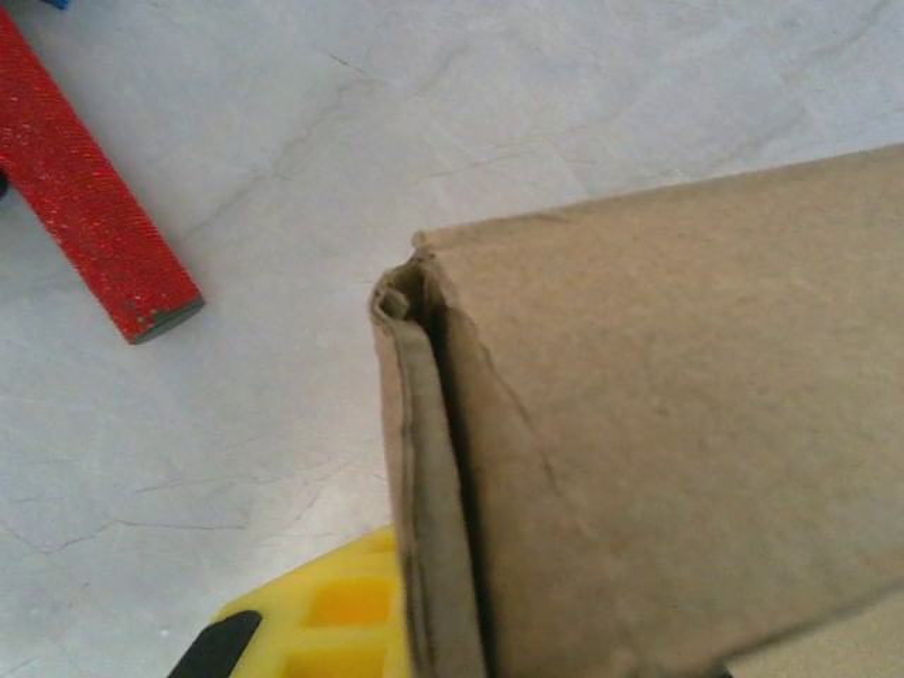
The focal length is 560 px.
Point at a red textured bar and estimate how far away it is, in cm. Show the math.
Location: (51, 158)
Edge pixels: (31, 206), (104, 155)
Span in pixels = sqrt((104 - 31)^2 + (206 - 155)^2) = 89 px
Physical span ≈ 3.7 cm
Distance from the camera = focal length * physical span / span in pixels = 560 * 3.7 / 89 = 23.3 cm
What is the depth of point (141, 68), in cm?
26.9
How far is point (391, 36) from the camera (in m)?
0.292
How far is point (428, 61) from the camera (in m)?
0.296
